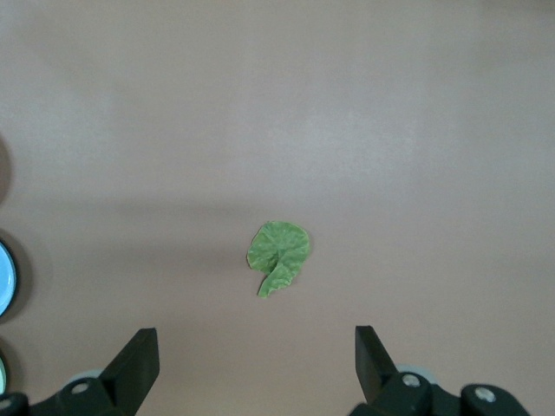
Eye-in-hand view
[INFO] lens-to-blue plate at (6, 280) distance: 23.9 inches.
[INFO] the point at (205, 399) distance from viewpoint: 25.7 inches.
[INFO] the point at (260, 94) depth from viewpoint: 22.9 inches.
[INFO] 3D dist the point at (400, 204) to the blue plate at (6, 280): 28.7 inches.
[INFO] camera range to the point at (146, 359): 5.4 inches.
